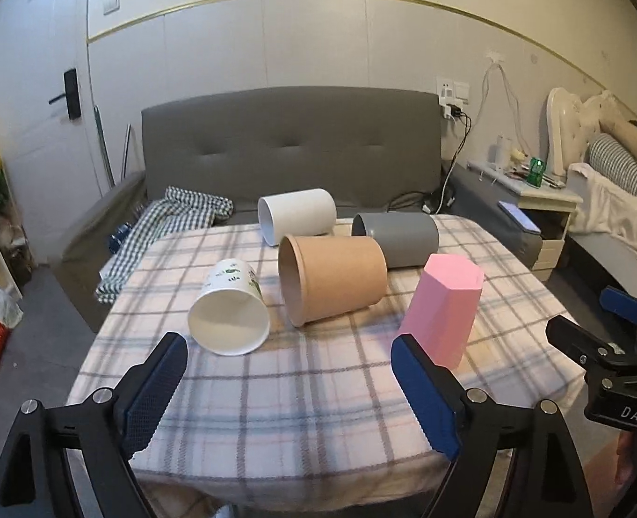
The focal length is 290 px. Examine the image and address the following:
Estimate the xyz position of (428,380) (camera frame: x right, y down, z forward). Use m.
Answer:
(0.036, 0.039, 0.082)

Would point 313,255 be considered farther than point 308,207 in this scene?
No

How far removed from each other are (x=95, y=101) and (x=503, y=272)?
148.6 centimetres

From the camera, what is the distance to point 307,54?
875 millimetres

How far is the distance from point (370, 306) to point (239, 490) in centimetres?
22.0

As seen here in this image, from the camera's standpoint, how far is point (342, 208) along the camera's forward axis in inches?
40.41

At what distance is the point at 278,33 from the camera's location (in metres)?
0.82

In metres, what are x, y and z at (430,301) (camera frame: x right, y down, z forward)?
(0.081, 0.030, 0.196)

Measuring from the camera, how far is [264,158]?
0.95 m

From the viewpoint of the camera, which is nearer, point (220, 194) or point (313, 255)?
point (313, 255)

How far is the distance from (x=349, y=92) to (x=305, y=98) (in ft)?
0.51

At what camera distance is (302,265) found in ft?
0.77

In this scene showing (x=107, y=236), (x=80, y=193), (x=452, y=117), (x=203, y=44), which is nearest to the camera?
(x=107, y=236)

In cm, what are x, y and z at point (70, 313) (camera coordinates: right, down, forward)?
(-108.9, 25.0, 91.0)

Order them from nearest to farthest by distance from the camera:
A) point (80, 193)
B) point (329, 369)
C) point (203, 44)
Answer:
point (329, 369), point (203, 44), point (80, 193)

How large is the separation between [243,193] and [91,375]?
87.4 cm

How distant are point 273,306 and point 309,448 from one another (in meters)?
0.16

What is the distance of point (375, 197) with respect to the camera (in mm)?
1037

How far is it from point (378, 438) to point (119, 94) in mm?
1354

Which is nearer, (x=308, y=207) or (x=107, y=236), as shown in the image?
(x=308, y=207)

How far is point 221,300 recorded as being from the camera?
0.743 ft

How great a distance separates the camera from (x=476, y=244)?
1.381ft

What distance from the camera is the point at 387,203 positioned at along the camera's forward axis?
1039 mm
